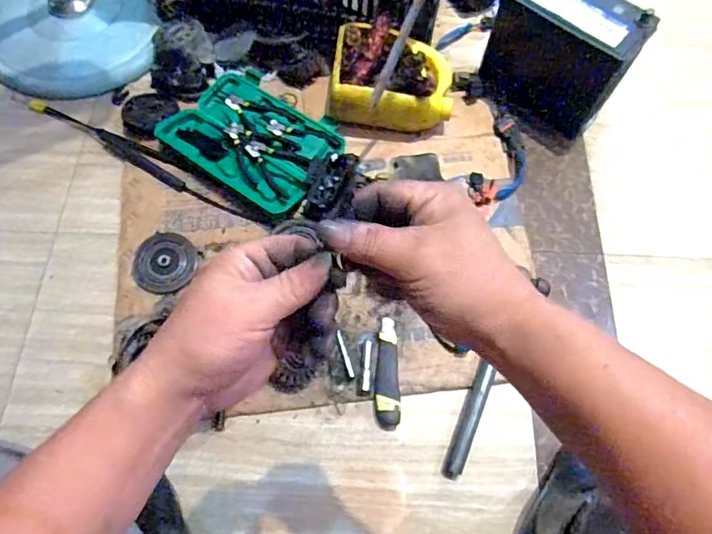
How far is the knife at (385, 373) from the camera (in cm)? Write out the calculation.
Edges: (382, 318), (388, 431)
Real size parallel to the image plane ≈ 17.6 cm
Size in the image = sqrt((388 - 382)^2 + (431 - 318)^2) = 113 px
Focal length ≈ 500 px
Depth = focal length * real size / size in the image = 500 * 17.6 / 113 = 77.9 cm
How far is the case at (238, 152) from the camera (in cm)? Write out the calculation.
Edges: (163, 120), (293, 211)
Real size parallel to the image plane ≈ 29.5 cm
Size in the image = sqrt((293 - 163)^2 + (211 - 120)^2) = 159 px
Depth = focal length * real size / size in the image = 500 * 29.5 / 159 = 92.8 cm
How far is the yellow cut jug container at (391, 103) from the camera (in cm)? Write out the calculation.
Edges: (330, 79), (452, 79)
Real size parallel to the image plane ≈ 22.4 cm
Size in the image = 452 - 330 = 122 px
Depth = focal length * real size / size in the image = 500 * 22.4 / 122 = 91.8 cm
